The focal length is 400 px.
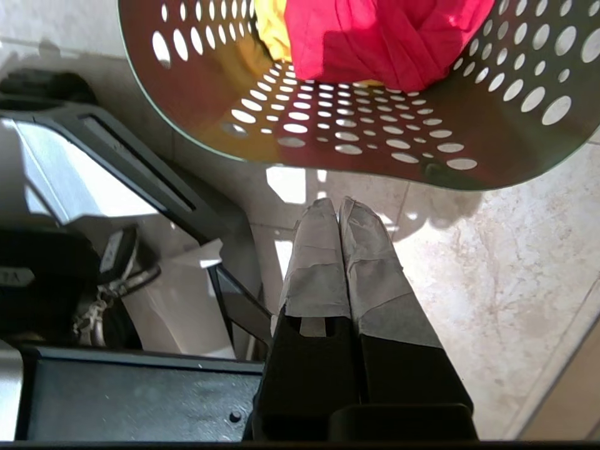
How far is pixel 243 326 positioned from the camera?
1.389 feet

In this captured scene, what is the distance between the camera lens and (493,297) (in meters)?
0.65

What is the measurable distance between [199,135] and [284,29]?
9.29 inches

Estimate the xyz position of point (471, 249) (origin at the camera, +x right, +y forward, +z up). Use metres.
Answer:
(0.263, 0.617, -0.038)

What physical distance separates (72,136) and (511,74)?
1.177ft

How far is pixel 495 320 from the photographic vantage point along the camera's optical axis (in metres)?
0.67

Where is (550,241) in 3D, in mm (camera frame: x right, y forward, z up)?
(377, 601, -25)

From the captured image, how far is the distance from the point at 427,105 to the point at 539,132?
0.471ft

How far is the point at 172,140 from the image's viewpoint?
1.867 ft

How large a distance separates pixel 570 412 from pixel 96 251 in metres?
0.78

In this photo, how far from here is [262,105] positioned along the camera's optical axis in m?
0.34

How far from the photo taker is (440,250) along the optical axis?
62.0 cm

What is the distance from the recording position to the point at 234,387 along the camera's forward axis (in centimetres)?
21.0

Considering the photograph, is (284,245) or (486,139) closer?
(486,139)

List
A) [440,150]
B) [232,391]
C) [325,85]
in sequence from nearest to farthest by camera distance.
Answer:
[232,391] → [440,150] → [325,85]

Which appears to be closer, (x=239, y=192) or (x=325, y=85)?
(x=325, y=85)

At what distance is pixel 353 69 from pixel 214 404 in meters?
0.34

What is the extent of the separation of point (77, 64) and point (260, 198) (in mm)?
300

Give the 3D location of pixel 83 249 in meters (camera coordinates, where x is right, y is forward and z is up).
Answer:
(-0.195, 0.363, -0.022)

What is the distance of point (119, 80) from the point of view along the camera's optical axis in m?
0.54

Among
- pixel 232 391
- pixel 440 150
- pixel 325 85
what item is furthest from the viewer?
pixel 325 85

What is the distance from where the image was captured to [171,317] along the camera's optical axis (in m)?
0.39

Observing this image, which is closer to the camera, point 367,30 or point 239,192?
point 367,30
